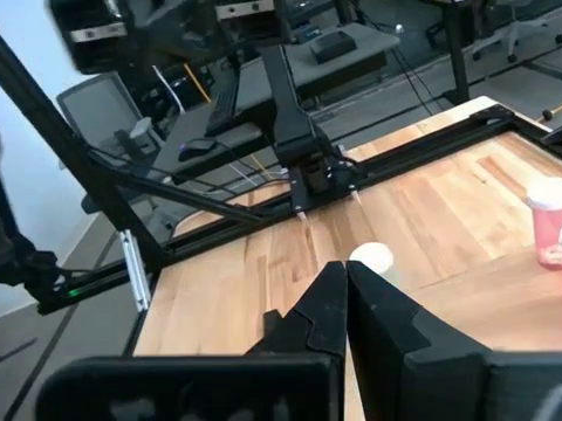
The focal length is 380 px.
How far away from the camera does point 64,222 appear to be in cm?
305.8

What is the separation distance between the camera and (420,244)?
528 millimetres

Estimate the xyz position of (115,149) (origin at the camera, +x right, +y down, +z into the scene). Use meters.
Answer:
(-1.127, -0.422, 2.699)

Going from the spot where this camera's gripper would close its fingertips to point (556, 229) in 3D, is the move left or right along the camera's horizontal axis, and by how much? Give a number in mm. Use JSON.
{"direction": "right", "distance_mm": 157}

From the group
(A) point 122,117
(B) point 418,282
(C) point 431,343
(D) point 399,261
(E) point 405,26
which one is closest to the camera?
(C) point 431,343

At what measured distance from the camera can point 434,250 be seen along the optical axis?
50.6cm

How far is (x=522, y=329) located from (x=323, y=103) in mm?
3825

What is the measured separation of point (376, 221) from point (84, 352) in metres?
2.121

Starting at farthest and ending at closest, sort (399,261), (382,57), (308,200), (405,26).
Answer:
(405,26) > (382,57) > (308,200) > (399,261)

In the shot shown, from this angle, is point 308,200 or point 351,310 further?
point 308,200

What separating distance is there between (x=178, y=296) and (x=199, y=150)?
0.489m

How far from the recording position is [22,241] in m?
0.775

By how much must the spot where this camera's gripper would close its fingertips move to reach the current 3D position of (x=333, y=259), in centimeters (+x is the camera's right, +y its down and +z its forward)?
(6.3, 5.7, 48.0)

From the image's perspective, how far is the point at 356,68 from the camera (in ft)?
3.176

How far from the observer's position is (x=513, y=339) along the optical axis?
8.71 inches

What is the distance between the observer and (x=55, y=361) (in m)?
2.219

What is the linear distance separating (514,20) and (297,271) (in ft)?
11.743

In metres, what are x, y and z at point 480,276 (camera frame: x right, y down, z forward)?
(0.147, 0.049, 0.267)

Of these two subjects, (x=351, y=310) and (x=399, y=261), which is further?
(x=399, y=261)

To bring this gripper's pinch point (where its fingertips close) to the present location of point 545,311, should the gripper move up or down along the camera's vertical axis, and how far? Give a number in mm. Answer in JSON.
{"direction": "down", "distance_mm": 46}

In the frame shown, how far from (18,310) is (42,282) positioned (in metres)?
2.654

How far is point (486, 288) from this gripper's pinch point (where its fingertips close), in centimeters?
20.0

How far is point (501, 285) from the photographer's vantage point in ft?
0.832

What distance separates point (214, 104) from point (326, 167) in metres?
0.863

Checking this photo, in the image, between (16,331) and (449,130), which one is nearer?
(449,130)

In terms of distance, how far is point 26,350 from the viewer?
8.057ft

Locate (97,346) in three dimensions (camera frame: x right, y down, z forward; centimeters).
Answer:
(-99.9, 74.9, 216.2)
